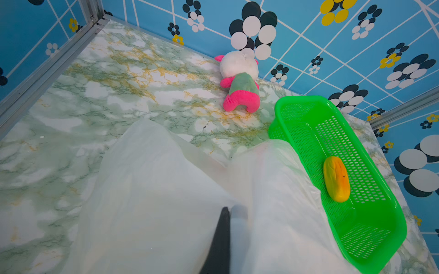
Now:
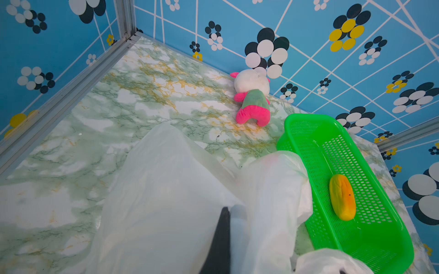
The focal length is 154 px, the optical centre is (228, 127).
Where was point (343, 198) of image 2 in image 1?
[338, 180]
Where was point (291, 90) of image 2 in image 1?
[282, 71]
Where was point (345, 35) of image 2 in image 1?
[337, 6]
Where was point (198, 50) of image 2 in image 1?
[178, 32]
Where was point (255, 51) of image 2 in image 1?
[241, 29]
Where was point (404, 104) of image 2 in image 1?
[397, 79]
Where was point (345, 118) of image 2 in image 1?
[338, 98]
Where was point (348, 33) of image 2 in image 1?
[340, 4]
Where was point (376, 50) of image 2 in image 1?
[370, 21]
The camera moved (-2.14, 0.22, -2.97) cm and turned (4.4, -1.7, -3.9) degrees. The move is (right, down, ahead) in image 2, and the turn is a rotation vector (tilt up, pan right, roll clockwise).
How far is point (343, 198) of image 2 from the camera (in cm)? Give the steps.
Match in image 1: (338, 180)
Lens distortion: small
With the camera's turn undone = (338, 180) rotated by (-4.4, 1.7, 3.9) degrees = (344, 203)
Disparity in y = 203 - 198 = 5 px, too small to triangulate
Estimated depth ≈ 42.6 cm
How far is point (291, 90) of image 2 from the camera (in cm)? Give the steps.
Match in image 1: (282, 71)
Lens distortion: small
With the camera's turn undone = (282, 71) rotated by (-4.4, 1.7, 3.9) degrees = (289, 87)
Disparity in y = 87 - 90 = -3 px, too small to triangulate
Estimated depth ≈ 62.2 cm
